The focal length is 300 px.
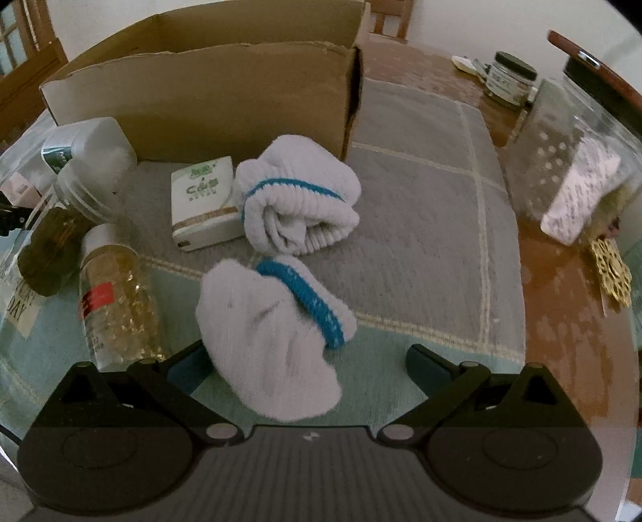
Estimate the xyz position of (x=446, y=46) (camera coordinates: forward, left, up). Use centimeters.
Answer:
(75.9, -49.7, 83.1)

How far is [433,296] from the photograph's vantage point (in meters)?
0.165

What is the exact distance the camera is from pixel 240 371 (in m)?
0.113

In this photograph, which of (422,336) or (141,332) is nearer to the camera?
(141,332)

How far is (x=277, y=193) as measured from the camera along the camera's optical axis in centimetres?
13.9

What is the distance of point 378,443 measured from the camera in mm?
53

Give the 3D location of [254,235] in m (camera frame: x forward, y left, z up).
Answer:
(0.150, 0.028, 0.021)

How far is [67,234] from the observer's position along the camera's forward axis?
0.134m

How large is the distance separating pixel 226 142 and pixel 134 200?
0.286 ft

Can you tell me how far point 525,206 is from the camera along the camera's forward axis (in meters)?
0.196

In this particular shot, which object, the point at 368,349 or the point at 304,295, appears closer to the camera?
the point at 304,295

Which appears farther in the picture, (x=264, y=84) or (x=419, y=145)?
(x=419, y=145)

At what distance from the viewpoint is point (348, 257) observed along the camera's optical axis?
0.177 meters

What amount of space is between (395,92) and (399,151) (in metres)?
0.126

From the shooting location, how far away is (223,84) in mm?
148

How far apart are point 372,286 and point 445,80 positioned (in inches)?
15.08

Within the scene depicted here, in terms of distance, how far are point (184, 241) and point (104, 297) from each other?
0.212 ft

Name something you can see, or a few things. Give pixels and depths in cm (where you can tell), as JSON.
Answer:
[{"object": "capsule bottle", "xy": [116, 305], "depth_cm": 11.6}, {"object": "blue band", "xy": [307, 300]}, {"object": "cardboard box", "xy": [208, 101], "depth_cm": 16.0}]
